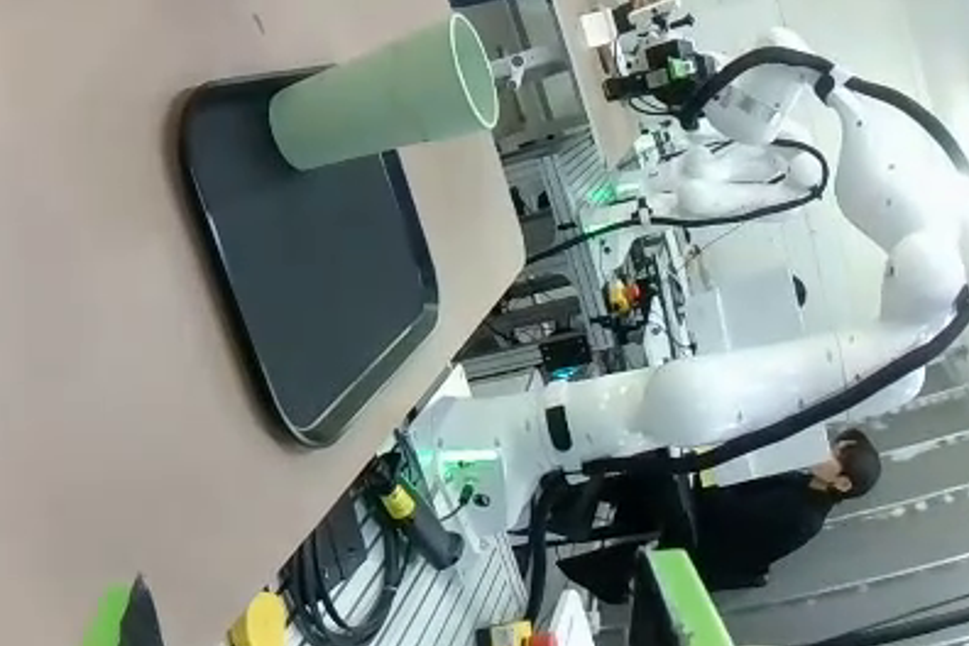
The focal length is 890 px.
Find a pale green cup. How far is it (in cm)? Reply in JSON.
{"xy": [424, 86], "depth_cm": 59.7}
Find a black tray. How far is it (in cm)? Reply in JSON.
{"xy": [321, 258], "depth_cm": 68.9}
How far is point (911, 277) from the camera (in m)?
0.929
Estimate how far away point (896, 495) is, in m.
4.282
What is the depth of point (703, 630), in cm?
11.2
